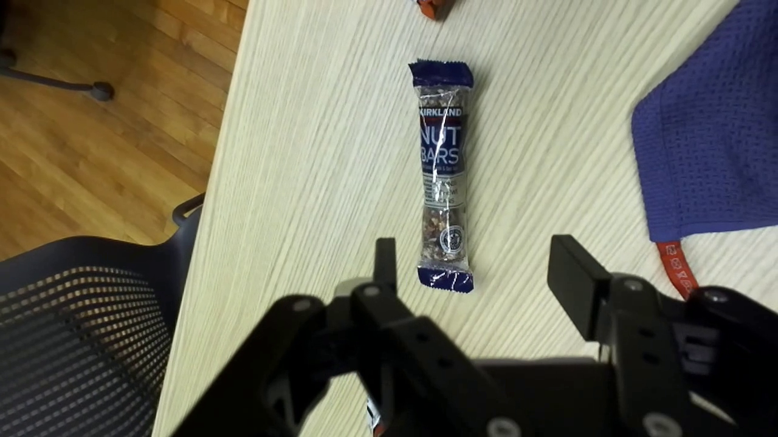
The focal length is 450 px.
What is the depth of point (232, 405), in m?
0.084
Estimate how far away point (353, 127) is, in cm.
35.3
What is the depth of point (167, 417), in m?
0.545
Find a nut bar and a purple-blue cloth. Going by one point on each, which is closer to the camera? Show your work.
Nut bar: pixel (444, 164), depth ≈ 30.1 cm
Purple-blue cloth: pixel (717, 133), depth ≈ 25.3 cm
Compare the depths: 25.3 < 30.1
Answer: purple-blue cloth
